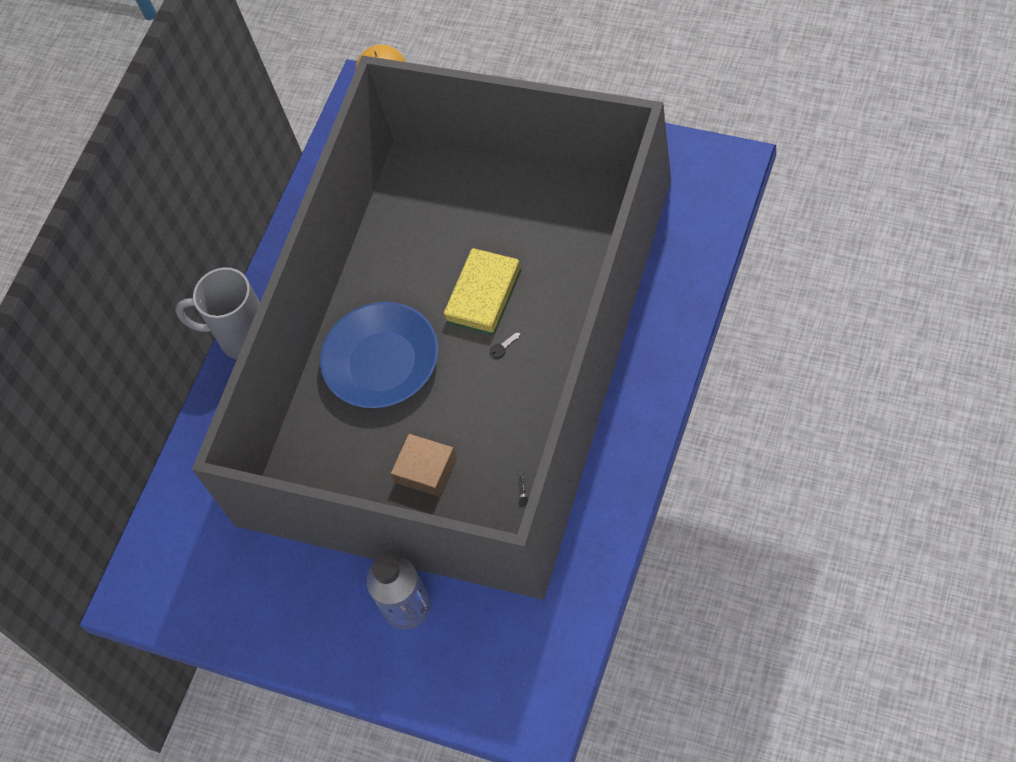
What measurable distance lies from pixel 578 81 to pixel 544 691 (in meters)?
1.610

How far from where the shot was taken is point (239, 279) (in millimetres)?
2105

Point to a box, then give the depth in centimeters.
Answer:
[423, 465], 201.2 centimeters

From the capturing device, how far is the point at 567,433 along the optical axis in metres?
1.891

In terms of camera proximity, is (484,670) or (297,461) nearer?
(484,670)

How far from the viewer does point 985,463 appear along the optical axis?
8.944ft

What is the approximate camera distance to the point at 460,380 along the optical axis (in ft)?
6.864

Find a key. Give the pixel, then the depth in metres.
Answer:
[503,346], 2.102 metres

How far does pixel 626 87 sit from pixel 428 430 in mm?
1318

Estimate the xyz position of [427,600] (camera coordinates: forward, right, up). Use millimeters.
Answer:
(1939, -94, -256)

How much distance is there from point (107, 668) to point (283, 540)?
1.914 ft

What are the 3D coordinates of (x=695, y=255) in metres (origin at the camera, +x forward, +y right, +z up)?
(2.130, 0.240, 0.161)

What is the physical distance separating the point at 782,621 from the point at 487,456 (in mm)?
824

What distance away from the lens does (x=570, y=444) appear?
191.5 cm

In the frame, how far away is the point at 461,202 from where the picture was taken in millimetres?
2216

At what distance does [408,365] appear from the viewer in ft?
6.918

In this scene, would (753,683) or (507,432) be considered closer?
(507,432)

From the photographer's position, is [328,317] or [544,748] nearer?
[544,748]

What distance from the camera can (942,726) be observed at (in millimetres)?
2540
